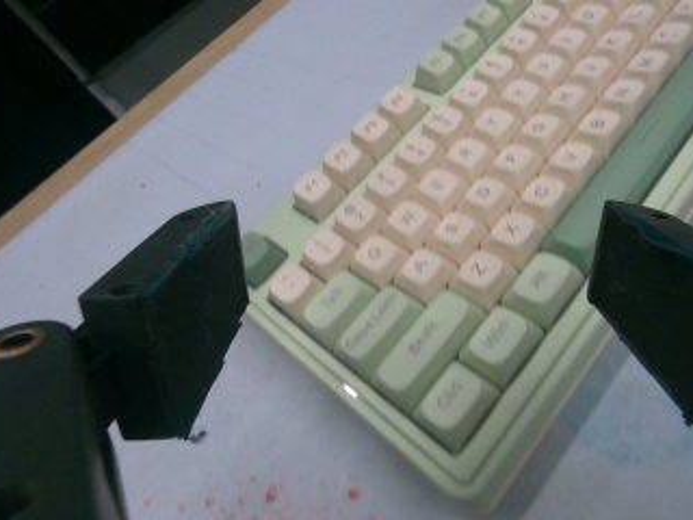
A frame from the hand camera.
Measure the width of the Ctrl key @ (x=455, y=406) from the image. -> 1.7 centimeters
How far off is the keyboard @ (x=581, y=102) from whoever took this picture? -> 18.8 centimeters
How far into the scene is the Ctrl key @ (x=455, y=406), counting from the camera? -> 13.6 centimeters
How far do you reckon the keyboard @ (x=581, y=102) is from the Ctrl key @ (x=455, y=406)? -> 13.0 centimeters
